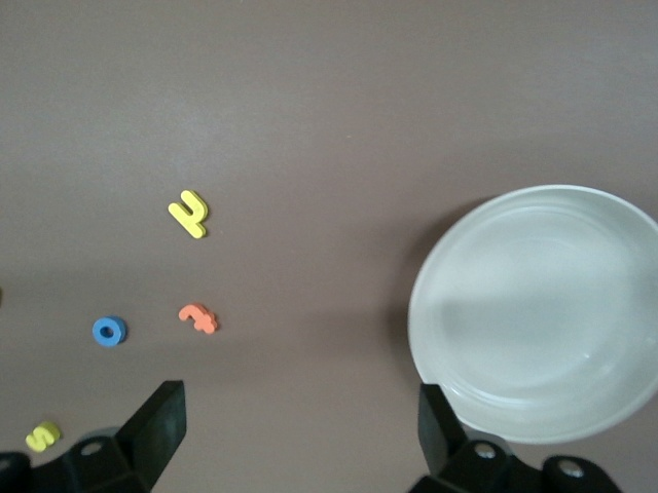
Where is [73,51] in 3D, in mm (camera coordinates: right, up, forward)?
(-195, 148, 297)

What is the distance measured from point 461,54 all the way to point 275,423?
330 millimetres

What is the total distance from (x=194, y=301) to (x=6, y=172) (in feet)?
0.598

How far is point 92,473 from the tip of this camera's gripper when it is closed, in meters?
0.083

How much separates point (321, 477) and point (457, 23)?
38.4cm

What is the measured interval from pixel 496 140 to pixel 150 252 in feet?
0.928

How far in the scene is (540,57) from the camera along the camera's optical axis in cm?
28.0

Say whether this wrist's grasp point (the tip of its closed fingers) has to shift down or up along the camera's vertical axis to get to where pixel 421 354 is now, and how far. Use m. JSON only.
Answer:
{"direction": "down", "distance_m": 0.022}

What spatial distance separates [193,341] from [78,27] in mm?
258

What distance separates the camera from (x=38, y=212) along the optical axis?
1.055ft

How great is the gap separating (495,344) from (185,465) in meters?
0.292

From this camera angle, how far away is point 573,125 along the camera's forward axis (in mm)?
287

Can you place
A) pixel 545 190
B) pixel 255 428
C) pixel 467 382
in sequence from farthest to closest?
pixel 255 428 → pixel 467 382 → pixel 545 190

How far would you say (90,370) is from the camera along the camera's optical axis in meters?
0.345

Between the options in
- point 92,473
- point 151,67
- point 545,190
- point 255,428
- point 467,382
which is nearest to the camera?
point 92,473

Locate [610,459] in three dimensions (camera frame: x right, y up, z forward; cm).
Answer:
(23.4, -17.8, 33.2)

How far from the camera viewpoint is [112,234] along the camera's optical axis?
1.055 feet

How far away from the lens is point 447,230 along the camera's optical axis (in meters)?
0.306

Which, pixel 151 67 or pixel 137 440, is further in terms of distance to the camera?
pixel 151 67

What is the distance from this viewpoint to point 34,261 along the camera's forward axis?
0.329 meters

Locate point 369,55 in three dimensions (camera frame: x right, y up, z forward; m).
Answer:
(0.027, 0.139, 0.287)

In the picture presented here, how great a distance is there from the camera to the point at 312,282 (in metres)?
0.320

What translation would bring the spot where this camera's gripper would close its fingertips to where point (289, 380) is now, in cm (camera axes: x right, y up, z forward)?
(-2.5, -5.3, 17.3)

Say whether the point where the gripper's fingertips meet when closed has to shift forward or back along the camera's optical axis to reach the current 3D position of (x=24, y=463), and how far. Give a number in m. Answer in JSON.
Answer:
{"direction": "back", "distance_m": 0.044}

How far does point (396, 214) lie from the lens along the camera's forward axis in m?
0.306

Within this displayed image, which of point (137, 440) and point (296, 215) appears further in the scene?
point (296, 215)
